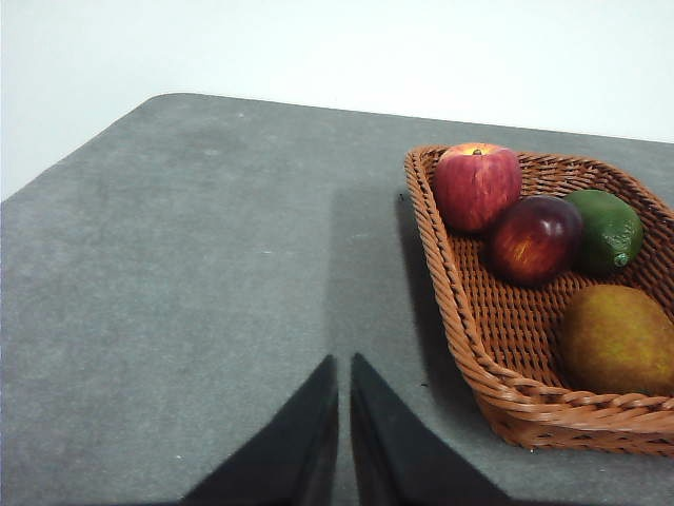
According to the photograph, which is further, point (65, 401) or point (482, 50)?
point (482, 50)

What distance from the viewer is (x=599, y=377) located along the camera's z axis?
245mm

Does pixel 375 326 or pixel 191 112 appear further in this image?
pixel 191 112

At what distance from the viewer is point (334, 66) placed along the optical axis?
677mm

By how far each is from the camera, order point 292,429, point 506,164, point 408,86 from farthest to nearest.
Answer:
point 408,86 → point 506,164 → point 292,429

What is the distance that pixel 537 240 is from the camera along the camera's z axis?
1.049 ft

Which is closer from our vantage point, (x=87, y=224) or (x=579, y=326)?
(x=579, y=326)

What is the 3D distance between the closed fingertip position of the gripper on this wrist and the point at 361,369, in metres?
0.012

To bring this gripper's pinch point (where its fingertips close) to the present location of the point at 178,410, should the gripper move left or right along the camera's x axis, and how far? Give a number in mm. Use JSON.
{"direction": "left", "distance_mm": 86}

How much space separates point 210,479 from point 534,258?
0.959 feet

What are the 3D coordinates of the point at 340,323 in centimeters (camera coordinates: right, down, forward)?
(-0.3, 4.5, 31.2)

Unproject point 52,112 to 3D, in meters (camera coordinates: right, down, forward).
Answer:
(-0.424, -0.205, 0.696)

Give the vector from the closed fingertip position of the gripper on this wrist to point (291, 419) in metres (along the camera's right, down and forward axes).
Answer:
(-0.011, 0.001, -0.034)

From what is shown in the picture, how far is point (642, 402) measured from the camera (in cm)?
19.5

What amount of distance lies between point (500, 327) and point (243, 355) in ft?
0.532

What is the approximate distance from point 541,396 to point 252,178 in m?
0.363

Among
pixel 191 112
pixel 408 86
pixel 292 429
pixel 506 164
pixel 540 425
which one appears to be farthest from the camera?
pixel 408 86

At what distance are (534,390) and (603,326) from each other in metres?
0.083

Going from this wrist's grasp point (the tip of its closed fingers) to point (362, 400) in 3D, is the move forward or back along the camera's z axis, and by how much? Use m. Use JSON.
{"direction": "back", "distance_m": 0.026}

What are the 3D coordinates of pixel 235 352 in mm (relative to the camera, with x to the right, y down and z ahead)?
(-64, 58, 282)

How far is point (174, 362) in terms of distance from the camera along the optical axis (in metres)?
0.271

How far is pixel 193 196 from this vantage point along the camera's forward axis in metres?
0.440

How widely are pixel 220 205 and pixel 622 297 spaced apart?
12.60 inches

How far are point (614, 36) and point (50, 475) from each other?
770mm

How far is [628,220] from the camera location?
343 mm

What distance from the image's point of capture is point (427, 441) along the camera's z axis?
0.081 metres

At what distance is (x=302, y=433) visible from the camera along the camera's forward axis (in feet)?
0.276
